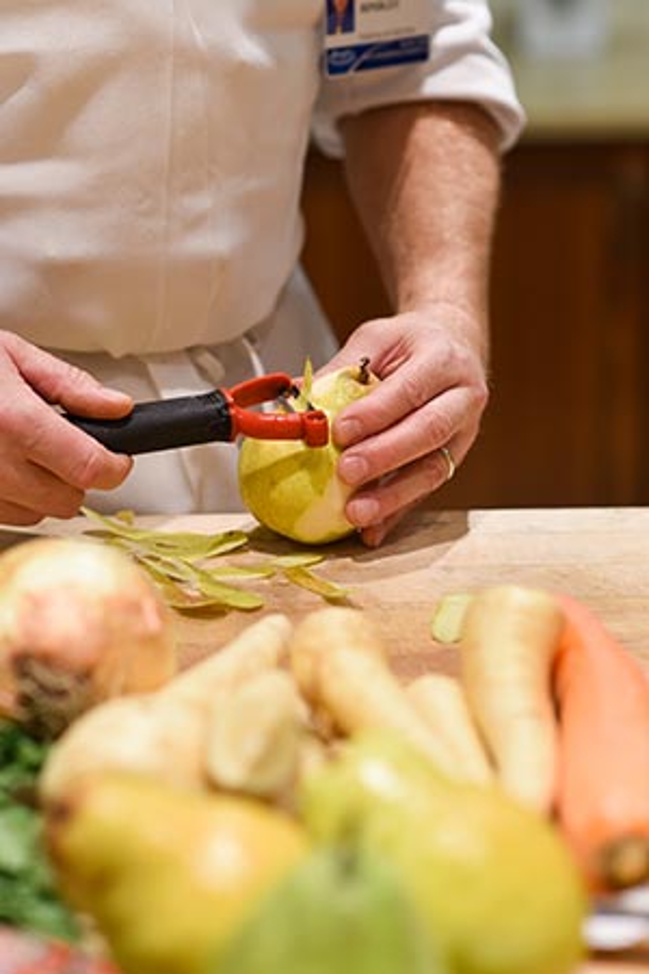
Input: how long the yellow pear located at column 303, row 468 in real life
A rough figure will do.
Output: It's about 0.1 meters long.
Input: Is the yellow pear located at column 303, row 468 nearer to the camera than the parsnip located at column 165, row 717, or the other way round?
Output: It's the parsnip.
